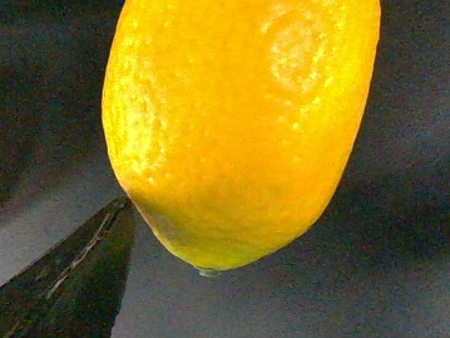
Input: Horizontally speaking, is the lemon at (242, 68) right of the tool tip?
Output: no
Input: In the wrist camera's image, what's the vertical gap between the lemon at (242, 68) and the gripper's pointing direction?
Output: Roughly 1.3 in up.
